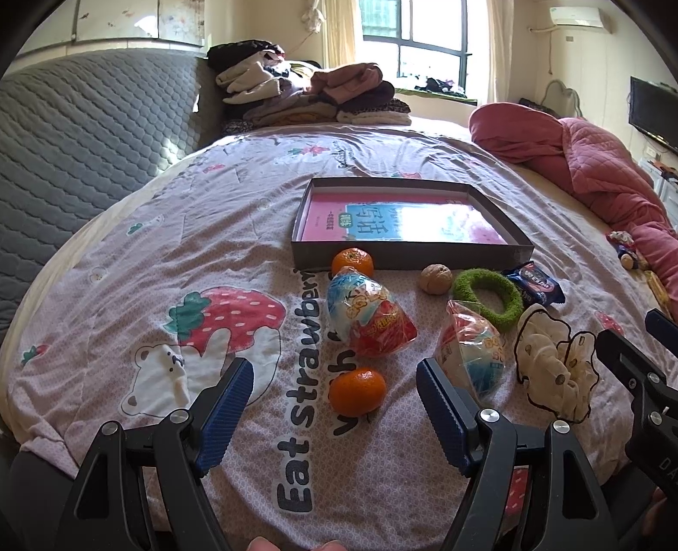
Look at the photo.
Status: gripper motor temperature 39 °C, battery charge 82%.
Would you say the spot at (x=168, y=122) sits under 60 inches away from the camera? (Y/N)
Y.
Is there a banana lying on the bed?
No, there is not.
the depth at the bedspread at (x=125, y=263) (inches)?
The depth is 11.6 inches.
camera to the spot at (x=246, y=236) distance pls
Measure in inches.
Close to 13.8 inches.
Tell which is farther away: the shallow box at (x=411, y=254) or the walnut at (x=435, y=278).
The shallow box is further away.
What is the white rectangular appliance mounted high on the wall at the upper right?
It is an air conditioner.
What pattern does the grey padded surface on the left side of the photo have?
A quilted, wavy pattern
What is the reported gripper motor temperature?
39 °C
